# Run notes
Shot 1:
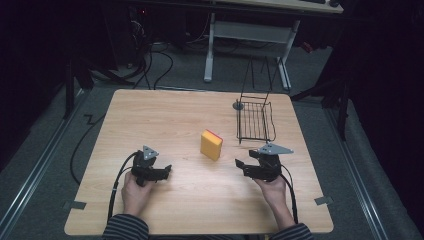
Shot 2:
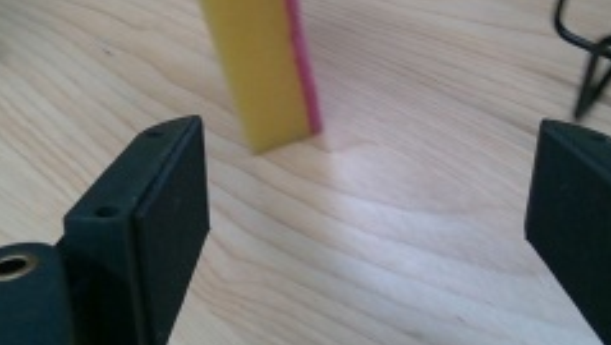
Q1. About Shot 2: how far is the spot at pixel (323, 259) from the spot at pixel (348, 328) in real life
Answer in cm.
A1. Close to 2.5 centimetres.

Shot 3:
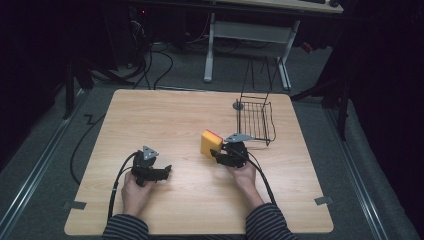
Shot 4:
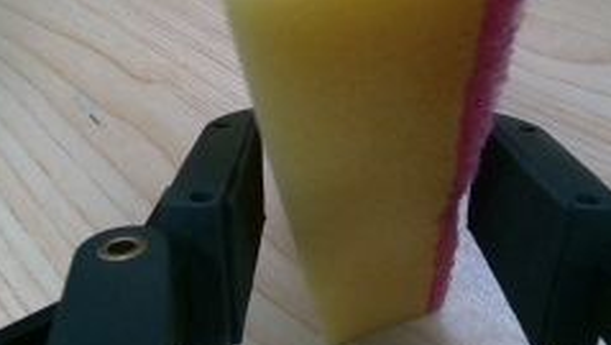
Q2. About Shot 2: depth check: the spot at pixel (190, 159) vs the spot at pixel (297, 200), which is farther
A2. The spot at pixel (297, 200) is the more distant one.

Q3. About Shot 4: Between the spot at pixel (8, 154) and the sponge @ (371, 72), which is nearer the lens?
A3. It's the sponge @ (371, 72).

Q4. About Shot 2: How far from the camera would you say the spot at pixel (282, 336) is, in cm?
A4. About 17.6 centimetres.

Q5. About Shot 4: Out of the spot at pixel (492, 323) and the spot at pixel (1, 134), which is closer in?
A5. That's the spot at pixel (492, 323).

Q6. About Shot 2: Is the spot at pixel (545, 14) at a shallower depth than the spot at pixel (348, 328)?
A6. no

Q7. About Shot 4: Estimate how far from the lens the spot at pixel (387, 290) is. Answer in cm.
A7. Approximately 10.2 centimetres.

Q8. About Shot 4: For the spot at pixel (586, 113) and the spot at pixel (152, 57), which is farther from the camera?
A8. The spot at pixel (152, 57) is the farther one.

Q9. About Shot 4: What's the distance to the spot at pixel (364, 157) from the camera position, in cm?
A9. Approximately 7.1 centimetres.

